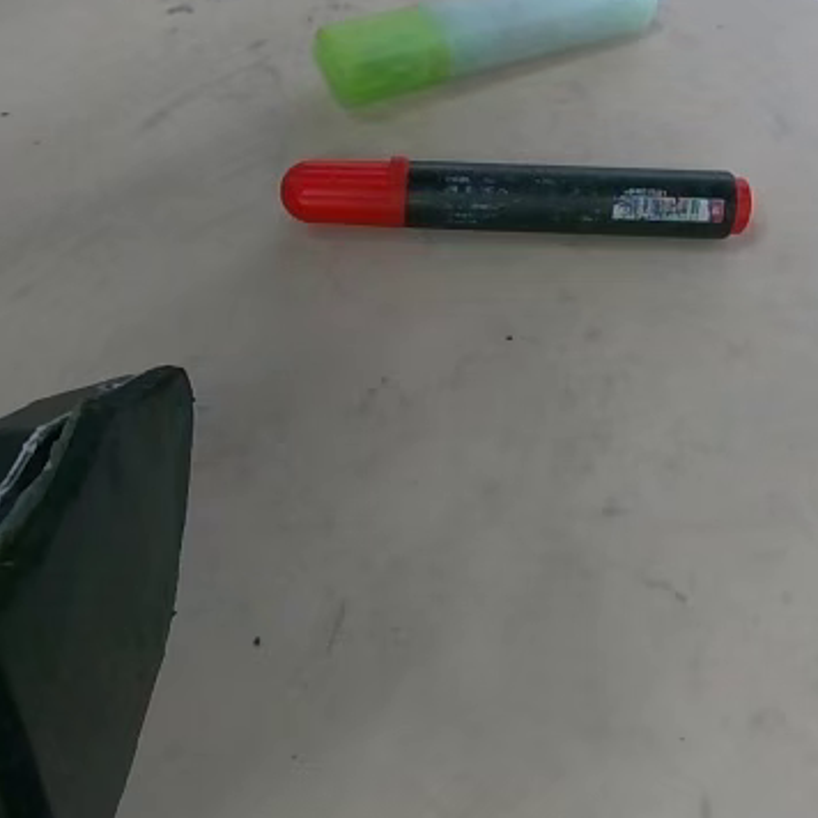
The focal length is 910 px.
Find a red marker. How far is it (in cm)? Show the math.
Pixel: (380, 194)
Edge pixels: (281, 188), (749, 207)
Apparent span = √((749 − 281)² + (207 − 188)²) = 468 px
Actual span ≈ 10.7 cm
Distance = focal length × actual span / apparent span = 910 × 10.7 / 468 = 20.8 cm
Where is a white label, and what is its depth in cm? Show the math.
Pixel: (651, 205)
Edge pixels: (614, 205), (724, 205)
Apparent span = 724 − 614 = 110 px
Actual span ≈ 2.5 cm
Distance = focal length × actual span / apparent span = 910 × 2.5 / 110 = 20.7 cm
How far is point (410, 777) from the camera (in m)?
0.152
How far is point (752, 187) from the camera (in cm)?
22.2
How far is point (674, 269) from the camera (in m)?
0.210
